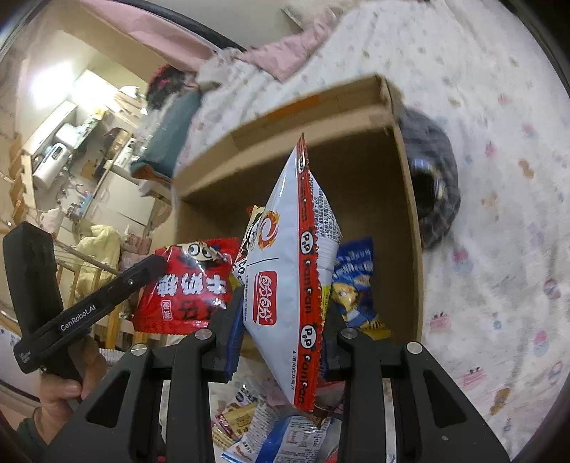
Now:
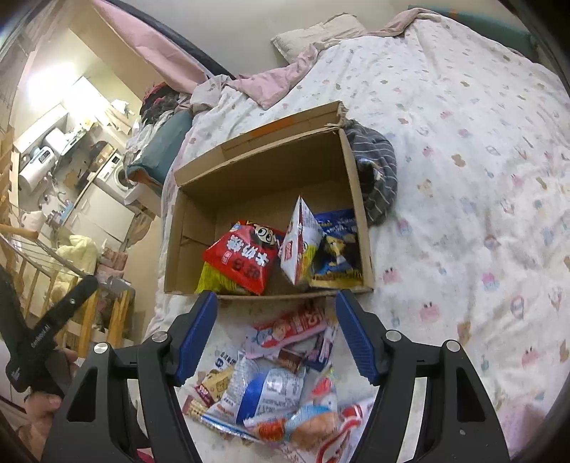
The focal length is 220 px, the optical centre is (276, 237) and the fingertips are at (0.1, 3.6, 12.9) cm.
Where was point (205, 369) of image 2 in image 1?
[226, 399]
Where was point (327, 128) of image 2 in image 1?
[372, 121]
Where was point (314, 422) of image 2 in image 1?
out of view
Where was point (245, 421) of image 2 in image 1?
out of view
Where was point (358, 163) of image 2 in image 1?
[412, 167]
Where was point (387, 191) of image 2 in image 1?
[448, 212]
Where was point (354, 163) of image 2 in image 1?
[409, 170]
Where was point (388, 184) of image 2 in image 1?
[450, 202]
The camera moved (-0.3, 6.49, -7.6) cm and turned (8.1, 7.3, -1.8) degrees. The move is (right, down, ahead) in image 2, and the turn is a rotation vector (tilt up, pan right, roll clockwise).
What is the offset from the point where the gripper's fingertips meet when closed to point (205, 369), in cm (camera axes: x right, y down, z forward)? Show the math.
In image 1: (226, 399)
Lens distortion: too large to triangulate
Estimated depth ≈ 28.4 cm
Right of the camera ≈ -11.0 cm
Down from the camera ≈ 20.6 cm
Offset = (right, down, depth) - fingertips = (-11.0, 20.6, 28.4) - (0.1, 3.6, 12.9) = (-11.1, 17.0, 15.5) cm
Would closing now pinch that exact spot? no
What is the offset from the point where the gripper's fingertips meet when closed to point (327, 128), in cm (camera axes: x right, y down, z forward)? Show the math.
In image 1: (372, 121)
Lens distortion: noticeable, but triangulation still works here
With the camera's turn undone = (372, 121) rotated by (-8.1, -7.3, 1.8) degrees = (338, 165)
Shift in y = 165 - 128 = 37 px
Pixels from centre = 165 - 237 = -72 px
Depth = (focal length · move down - pixels from centre · move ahead) / shift = (220 · 6.49 - (-72) · (-7.6)) / 37 = (1427.8 - 547.2) / 37 = 880.6 / 37 = 23.8 cm
Right of the camera ≈ 6.2 cm
Down from the camera ≈ -13.2 cm
Offset = (right, down, depth) - fingertips = (6.2, -13.2, 23.8) - (0.1, 3.6, 12.9) = (6.1, -16.8, 10.9) cm
Would closing now pinch that exact spot? no
